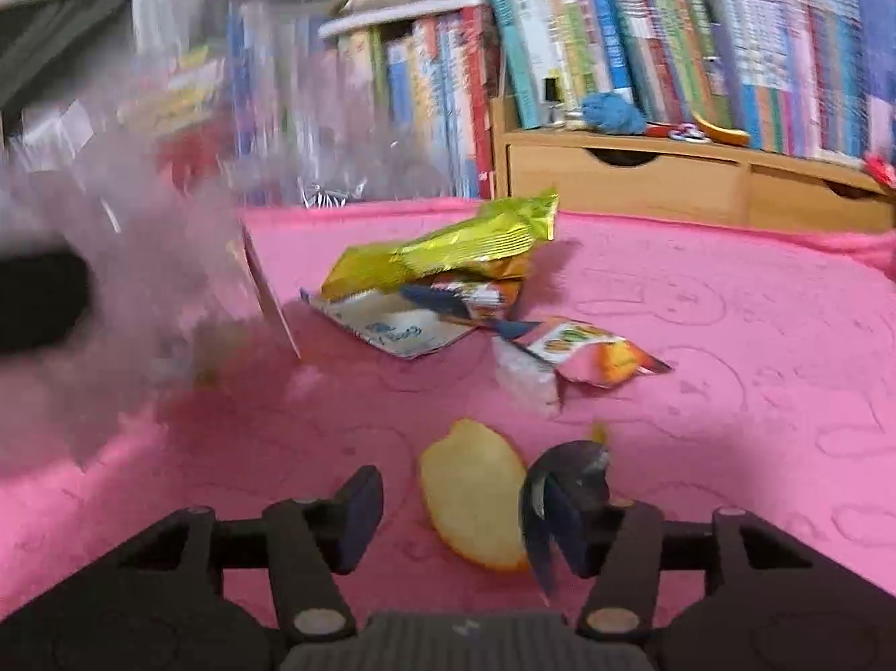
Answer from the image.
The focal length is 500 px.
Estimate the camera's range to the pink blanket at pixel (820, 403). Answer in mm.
208
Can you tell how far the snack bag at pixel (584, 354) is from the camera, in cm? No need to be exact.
21
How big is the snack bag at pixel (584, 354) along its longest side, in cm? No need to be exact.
7
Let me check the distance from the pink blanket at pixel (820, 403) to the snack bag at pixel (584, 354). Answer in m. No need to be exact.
0.13
